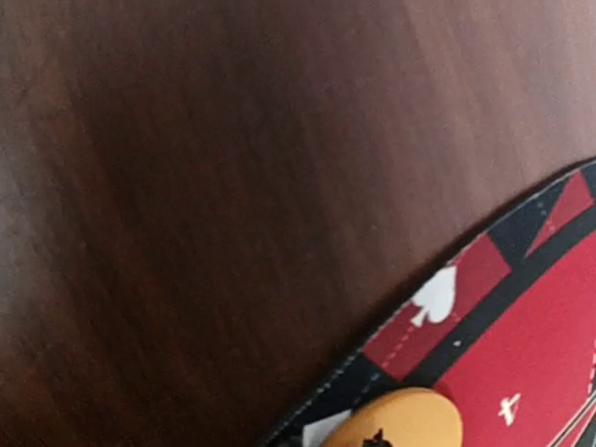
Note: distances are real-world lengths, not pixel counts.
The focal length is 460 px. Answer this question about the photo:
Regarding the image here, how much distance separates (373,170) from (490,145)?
0.04m

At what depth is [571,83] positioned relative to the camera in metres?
0.12

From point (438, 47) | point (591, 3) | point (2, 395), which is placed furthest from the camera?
point (591, 3)

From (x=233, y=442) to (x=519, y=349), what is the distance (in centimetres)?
8.7

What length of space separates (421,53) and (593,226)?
0.09 metres

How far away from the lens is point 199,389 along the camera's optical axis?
0.274 ft

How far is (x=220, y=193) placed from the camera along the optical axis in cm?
8.0

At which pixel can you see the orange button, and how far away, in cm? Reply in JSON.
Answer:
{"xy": [406, 435], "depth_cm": 10.4}

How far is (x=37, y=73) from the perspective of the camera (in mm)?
63

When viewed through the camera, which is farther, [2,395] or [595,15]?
[595,15]

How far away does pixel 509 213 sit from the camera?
11.1 centimetres

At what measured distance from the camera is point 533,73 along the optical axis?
112mm

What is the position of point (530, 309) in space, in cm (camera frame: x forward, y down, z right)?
(12.2, 2.5, 6.8)

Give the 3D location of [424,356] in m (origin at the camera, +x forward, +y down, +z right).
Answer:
(0.105, 0.032, 0.030)

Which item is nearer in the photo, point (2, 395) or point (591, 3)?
point (2, 395)

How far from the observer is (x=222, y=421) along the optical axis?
0.09 metres

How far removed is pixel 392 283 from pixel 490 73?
0.06 metres

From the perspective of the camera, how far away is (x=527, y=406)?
0.13 m
